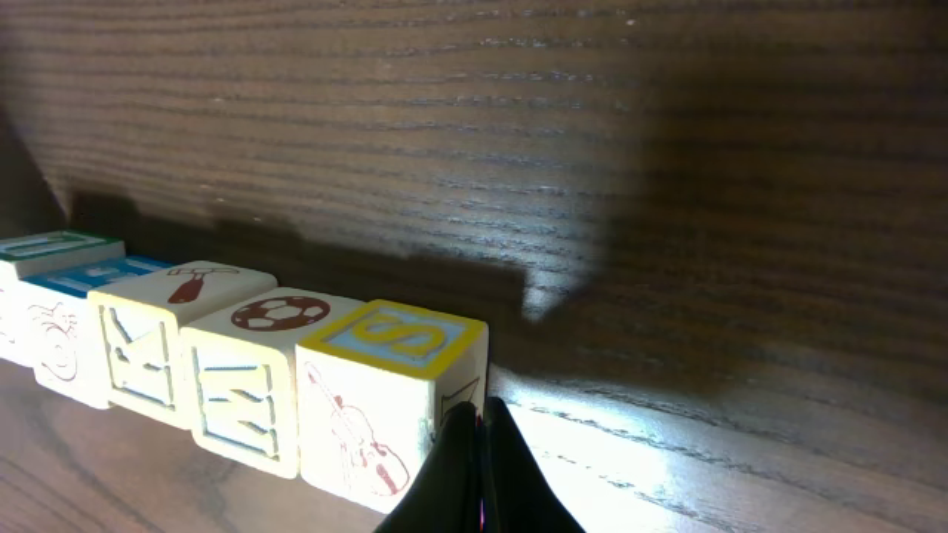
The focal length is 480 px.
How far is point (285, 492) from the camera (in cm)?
14.8
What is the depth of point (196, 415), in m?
0.100
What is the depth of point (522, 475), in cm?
6.6
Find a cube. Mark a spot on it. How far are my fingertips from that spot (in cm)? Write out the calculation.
Where the fingertips would meet: at (468, 441), depth ≈ 9.5 cm
Cube: at (393, 363), depth ≈ 8.5 cm
Forward = object depth - fingertip depth = 8.5 - 9.5 = -1.0 cm
Right of the fingertips ≈ -1.3 cm
Down from the fingertips ≈ -1.7 cm
Total distance = sqrt(forward^2 + right^2 + down^2) = sqrt((-1.0)^2 + (-1.3)^2 + (-1.7)^2) = 2.4 cm
